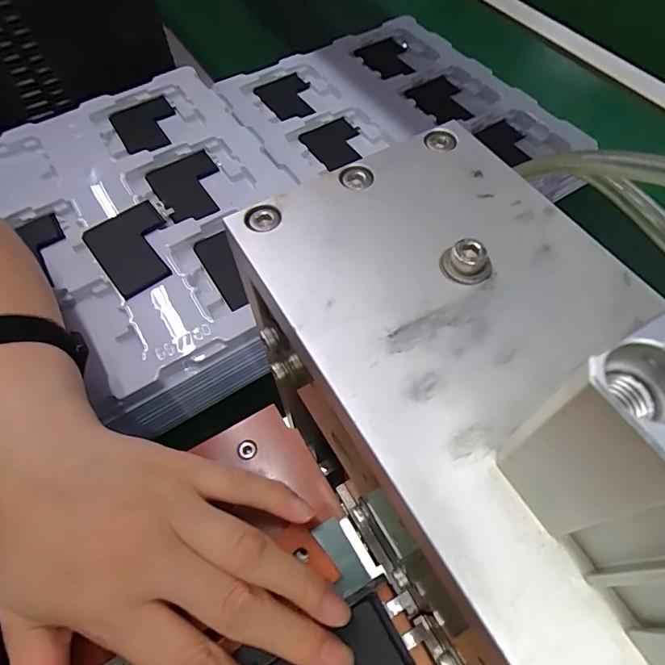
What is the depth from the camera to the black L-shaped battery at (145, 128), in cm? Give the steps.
Edge pixels: (115, 132), (174, 110)
Physical size across the view: about 5.9 cm
Size in the image = sqrt((174 - 115)^2 + (132 - 110)^2) = 63 px
Focal length: about 460 px
Distance = focal length * physical size / size in the image = 460 * 5.9 / 63 = 43.1 cm
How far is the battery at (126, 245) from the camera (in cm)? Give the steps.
Edge pixels: (96, 261), (165, 220)
Physical size across the view: about 6.1 cm
Size in the image = sqrt((165 - 96)^2 + (261 - 220)^2) = 80 px
Distance = focal length * physical size / size in the image = 460 * 6.1 / 80 = 35.1 cm
